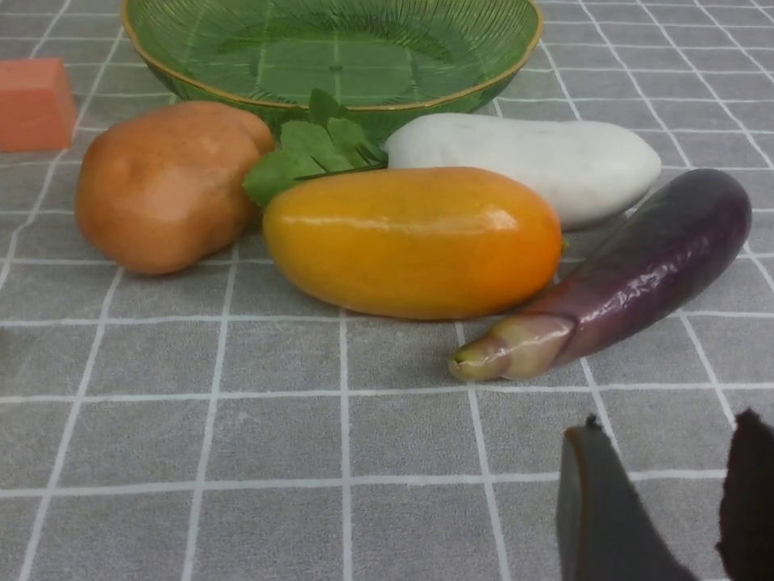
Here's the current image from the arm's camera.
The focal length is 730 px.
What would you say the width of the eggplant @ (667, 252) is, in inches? Somewhere near 1.3in.
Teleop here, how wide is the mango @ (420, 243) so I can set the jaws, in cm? Approximately 5.8cm.
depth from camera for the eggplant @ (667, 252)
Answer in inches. That's 11.4in.
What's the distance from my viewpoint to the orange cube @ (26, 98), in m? Its depth is about 0.369m.
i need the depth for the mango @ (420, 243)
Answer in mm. Around 267mm.
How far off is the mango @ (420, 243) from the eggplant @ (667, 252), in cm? My estimate is 10.2cm.
